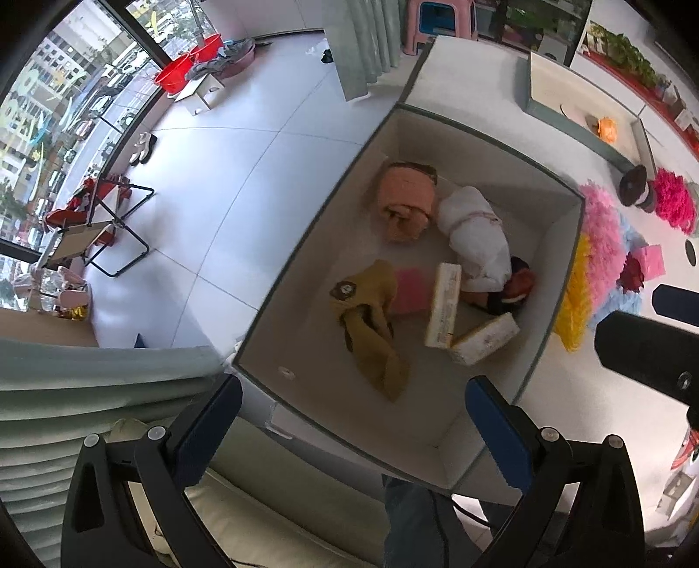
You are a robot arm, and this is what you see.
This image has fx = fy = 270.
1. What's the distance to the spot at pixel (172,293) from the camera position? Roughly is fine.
101 cm.
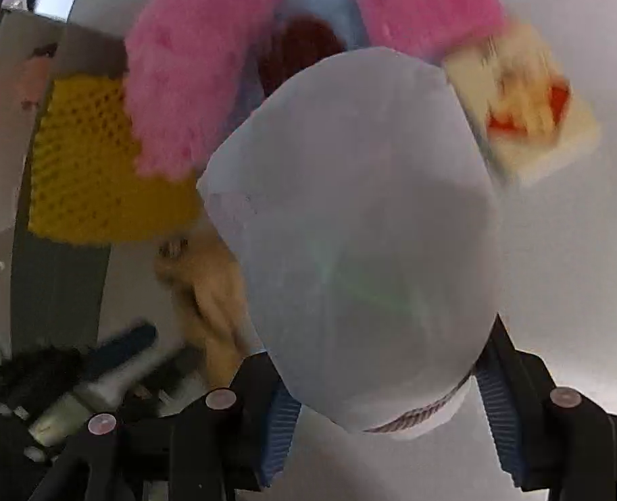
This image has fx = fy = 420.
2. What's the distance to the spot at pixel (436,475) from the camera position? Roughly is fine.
22 cm.
